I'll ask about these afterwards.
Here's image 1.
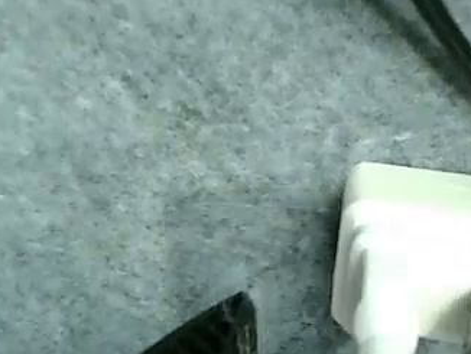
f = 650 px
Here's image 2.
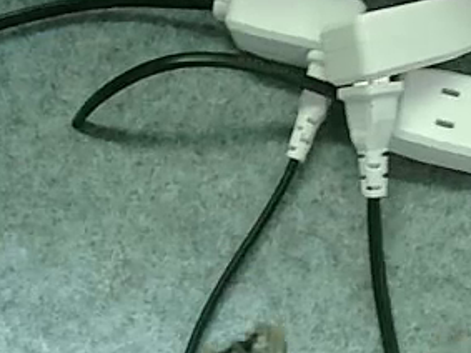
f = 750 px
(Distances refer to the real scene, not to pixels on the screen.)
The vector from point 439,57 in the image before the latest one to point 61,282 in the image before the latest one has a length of 9.3 cm.
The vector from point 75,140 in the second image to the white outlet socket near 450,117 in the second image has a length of 14.1 cm.
